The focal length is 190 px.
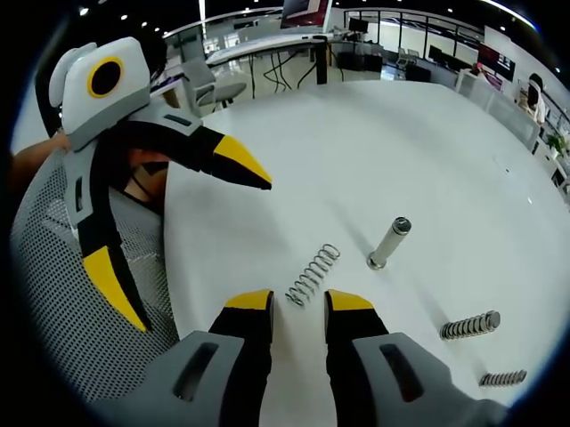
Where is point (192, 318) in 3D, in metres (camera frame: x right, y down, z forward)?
(-0.083, 0.091, 0.121)

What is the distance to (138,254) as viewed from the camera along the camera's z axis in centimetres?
14.0

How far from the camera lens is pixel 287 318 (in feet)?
0.398

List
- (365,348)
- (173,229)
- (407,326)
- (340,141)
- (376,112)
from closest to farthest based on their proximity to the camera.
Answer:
(365,348) < (407,326) < (173,229) < (340,141) < (376,112)

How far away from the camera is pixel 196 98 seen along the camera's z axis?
1628 mm

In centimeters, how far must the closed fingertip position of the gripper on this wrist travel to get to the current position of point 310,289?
1.3

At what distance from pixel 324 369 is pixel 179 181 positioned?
27.4cm

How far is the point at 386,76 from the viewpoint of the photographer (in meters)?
3.330

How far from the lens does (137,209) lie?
171mm

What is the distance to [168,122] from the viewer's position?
10.7cm

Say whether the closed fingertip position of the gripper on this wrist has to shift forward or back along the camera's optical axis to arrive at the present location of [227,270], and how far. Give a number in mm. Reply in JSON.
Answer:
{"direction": "forward", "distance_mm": 23}

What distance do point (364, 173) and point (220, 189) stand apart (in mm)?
170

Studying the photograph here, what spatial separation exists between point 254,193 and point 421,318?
20.2 cm

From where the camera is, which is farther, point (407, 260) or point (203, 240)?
point (203, 240)

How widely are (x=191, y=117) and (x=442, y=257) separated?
251 millimetres

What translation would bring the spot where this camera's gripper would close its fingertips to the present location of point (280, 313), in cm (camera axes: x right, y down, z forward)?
(-1.3, 1.5, -0.2)

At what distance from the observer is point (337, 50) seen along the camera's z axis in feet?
11.038

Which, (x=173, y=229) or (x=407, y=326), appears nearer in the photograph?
(x=407, y=326)

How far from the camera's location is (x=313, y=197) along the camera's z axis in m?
0.189

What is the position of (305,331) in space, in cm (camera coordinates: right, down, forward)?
(1.0, 8.7, 11.4)

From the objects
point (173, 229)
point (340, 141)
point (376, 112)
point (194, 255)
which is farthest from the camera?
point (376, 112)

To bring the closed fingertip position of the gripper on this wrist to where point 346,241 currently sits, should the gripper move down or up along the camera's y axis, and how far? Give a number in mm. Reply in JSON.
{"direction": "up", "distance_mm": 34}

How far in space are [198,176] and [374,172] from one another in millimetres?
227

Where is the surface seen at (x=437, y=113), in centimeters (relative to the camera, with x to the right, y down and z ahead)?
(37.3, -24.7, 32.7)

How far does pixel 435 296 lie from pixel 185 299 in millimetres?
214

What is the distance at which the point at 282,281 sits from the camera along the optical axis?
0.140 metres

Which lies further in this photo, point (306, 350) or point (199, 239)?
point (199, 239)
